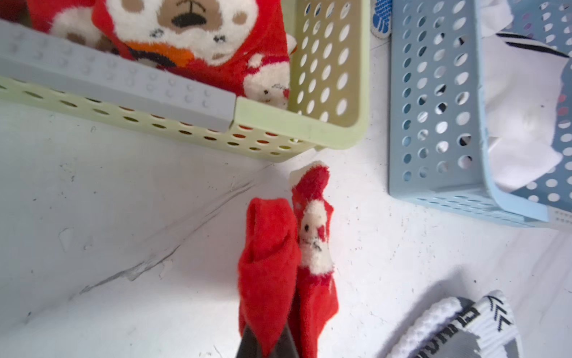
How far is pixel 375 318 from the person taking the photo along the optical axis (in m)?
0.204

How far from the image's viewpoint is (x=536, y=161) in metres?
0.221

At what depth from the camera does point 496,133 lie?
215 mm

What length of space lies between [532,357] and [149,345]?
1.269 ft

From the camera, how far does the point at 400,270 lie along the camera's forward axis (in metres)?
0.224

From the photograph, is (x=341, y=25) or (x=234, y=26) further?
(x=341, y=25)

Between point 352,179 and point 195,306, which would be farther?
point 352,179

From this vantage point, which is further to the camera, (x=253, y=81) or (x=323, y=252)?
(x=253, y=81)

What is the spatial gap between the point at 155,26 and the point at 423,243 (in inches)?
10.33

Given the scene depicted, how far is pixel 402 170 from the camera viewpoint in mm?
221

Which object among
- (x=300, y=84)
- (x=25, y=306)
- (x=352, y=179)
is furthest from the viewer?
(x=352, y=179)

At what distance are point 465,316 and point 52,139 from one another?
12.85 inches

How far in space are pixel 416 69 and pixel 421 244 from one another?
151 millimetres

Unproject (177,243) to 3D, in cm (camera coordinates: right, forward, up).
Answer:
(-6.9, 15.0, -3.8)

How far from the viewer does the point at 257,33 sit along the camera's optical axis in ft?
0.423

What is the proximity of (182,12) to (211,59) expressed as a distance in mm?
34

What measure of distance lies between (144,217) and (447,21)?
0.266 metres

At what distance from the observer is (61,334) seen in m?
0.119

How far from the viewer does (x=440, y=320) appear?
215 mm

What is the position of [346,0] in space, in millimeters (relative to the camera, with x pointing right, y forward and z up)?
(36, 150, 99)

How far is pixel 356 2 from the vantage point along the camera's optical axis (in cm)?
14.1

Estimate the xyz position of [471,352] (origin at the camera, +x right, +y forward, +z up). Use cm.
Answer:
(15.4, 21.2, -13.5)

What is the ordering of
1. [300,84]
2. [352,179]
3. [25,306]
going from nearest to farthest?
[25,306]
[300,84]
[352,179]
